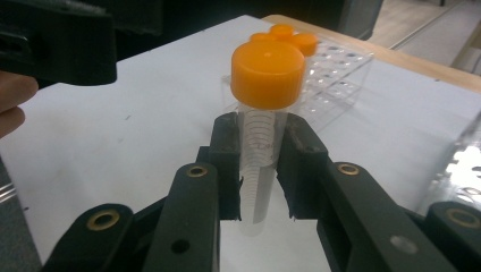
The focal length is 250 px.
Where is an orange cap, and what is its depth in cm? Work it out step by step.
Pixel: (268, 60)
Opposite edges: (232, 73), (302, 76)
Apparent size = √((302 − 232)² + (76 − 73)²) = 70 px
Physical size ≈ 1.8 cm
Depth = focal length × physical size ÷ apparent size = 250 × 1.8 ÷ 70 = 6.4 cm
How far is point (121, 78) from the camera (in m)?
0.382
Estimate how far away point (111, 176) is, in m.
0.252
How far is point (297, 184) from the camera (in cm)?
7.9
